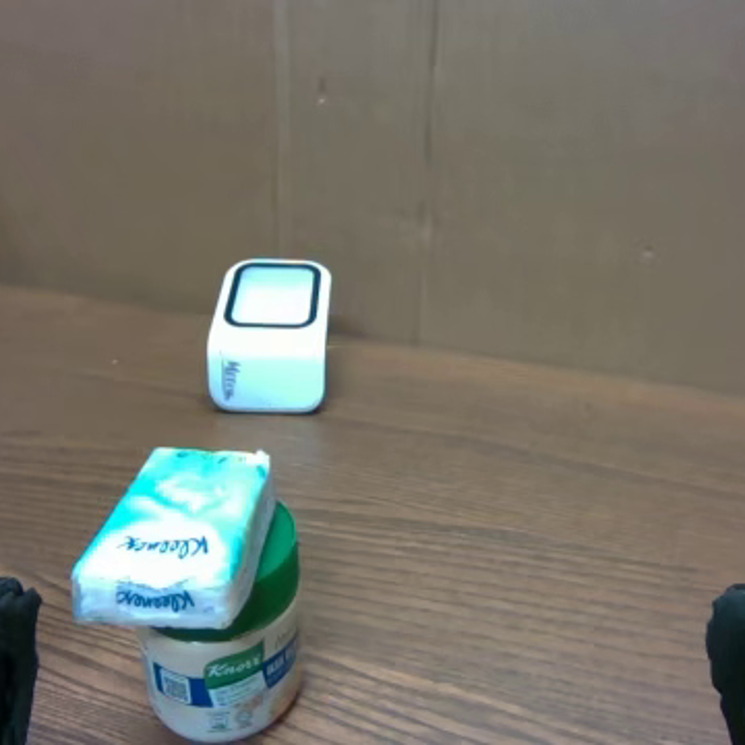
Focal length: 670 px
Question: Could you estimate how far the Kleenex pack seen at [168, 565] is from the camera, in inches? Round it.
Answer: 8 in

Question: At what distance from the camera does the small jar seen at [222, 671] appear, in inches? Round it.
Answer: 10 in

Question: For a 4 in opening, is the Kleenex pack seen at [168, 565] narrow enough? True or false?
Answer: true

